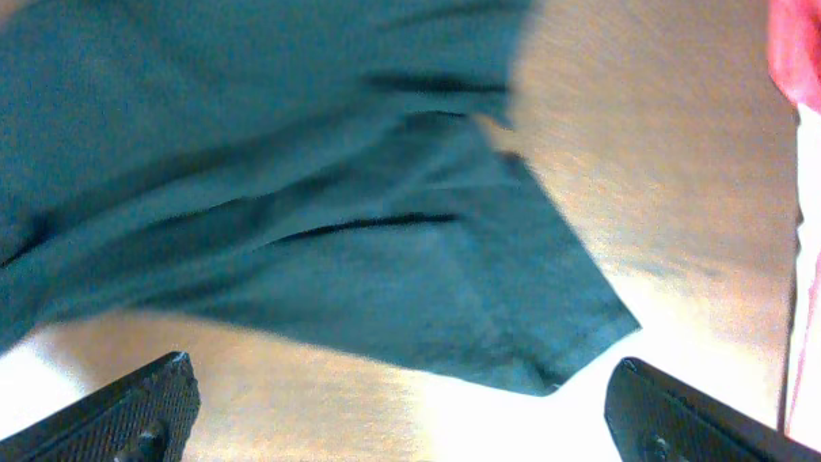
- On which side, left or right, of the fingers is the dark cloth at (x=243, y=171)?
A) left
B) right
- A) left
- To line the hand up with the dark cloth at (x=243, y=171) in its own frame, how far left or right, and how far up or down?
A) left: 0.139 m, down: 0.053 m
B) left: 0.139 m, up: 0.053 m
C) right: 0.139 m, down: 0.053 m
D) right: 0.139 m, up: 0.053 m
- A) left: 0.139 m, down: 0.053 m
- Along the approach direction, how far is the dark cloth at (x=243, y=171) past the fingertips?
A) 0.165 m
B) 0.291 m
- B) 0.291 m
